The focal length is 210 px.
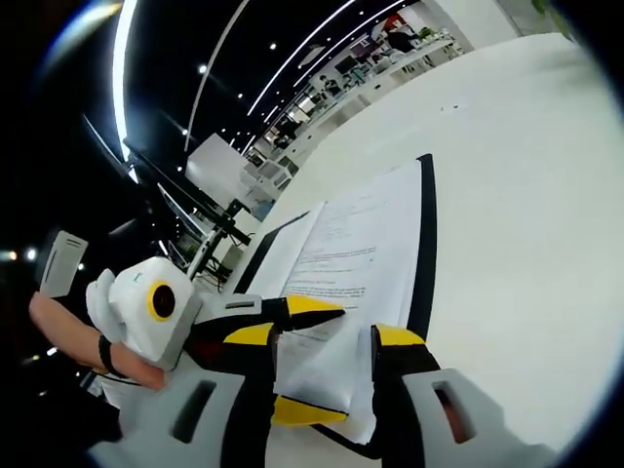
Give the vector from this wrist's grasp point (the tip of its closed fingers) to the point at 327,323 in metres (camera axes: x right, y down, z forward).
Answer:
(0.003, 0.017, 0.053)

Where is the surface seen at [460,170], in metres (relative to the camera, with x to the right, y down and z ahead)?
(0.152, -0.073, 0.176)

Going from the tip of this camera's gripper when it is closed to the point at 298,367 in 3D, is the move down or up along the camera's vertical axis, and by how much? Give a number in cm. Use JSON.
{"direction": "down", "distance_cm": 5.7}

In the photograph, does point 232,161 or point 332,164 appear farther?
point 232,161

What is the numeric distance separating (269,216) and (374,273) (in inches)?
23.90

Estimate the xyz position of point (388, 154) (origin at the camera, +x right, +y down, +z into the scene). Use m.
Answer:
(0.122, -0.149, 0.331)

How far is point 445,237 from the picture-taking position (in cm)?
15.0

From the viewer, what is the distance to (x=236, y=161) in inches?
168.40

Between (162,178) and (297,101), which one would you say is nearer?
(162,178)

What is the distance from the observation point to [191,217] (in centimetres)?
52.4

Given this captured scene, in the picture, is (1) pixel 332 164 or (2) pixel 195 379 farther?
(1) pixel 332 164

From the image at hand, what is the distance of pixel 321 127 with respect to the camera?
247.8 cm

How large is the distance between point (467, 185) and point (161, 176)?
892 mm

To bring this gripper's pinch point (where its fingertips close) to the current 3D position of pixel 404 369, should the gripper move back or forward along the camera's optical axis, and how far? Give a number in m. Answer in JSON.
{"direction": "back", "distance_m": 0.059}

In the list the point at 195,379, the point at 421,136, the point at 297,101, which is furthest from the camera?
the point at 297,101

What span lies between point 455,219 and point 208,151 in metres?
5.12

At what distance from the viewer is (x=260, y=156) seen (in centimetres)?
493.9

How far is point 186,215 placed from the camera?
1.689 ft

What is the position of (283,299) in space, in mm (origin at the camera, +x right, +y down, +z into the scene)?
(-31, 53, 170)

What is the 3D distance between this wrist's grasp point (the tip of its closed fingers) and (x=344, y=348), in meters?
0.03

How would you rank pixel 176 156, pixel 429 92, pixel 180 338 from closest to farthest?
pixel 180 338 < pixel 429 92 < pixel 176 156

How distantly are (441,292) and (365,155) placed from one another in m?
0.36

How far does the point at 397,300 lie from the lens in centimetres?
14.0

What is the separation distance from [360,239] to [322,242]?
0.07 meters

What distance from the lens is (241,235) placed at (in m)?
0.77

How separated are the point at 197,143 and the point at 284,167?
2.64 metres

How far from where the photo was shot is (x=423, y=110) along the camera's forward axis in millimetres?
342
